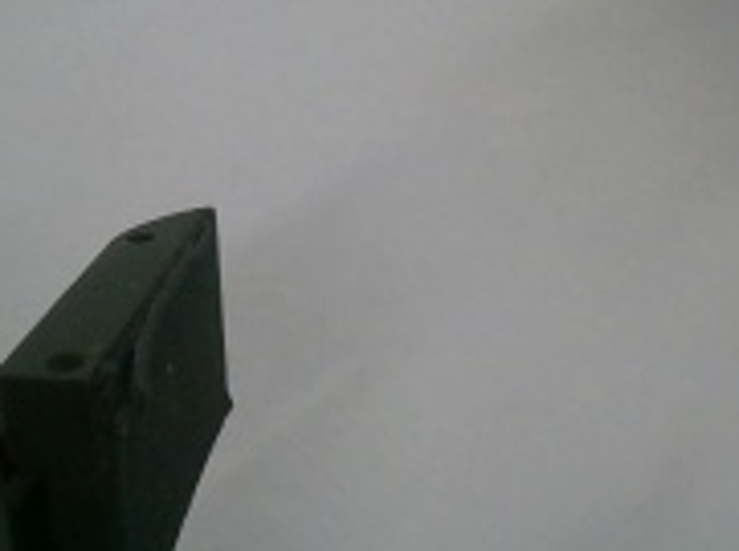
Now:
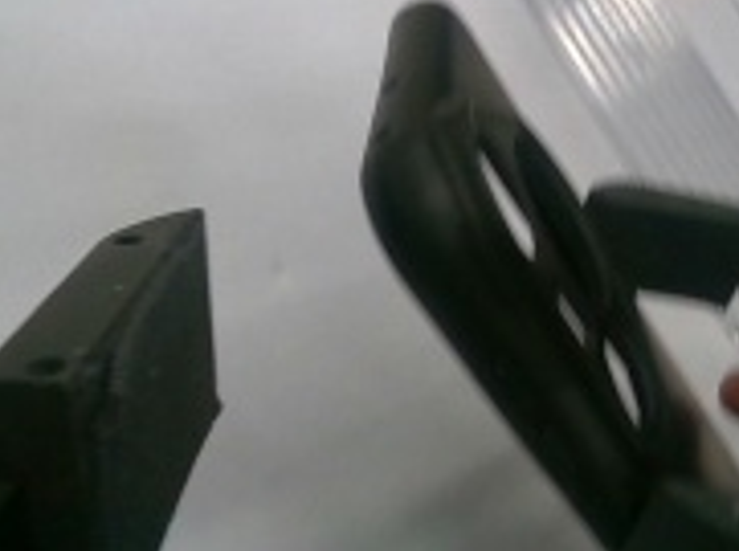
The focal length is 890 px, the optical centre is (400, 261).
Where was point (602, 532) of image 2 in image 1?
moved
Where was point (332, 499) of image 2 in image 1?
out of view
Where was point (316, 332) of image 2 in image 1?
out of view
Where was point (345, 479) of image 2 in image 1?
out of view
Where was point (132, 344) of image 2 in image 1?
on the gripper
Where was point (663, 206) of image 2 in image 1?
moved
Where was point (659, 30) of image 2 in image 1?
out of view
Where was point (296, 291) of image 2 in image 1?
out of view
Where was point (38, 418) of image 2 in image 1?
on the gripper
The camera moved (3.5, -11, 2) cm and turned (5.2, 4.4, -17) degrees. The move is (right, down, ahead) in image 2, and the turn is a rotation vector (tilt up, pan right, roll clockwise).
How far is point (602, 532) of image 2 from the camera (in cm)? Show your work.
Match in image 1: it moved, so can't triangulate
Depth ~ 12.4 cm
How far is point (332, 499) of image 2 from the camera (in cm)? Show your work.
Match in image 1: out of view, so can't triangulate
Depth ~ 22.5 cm
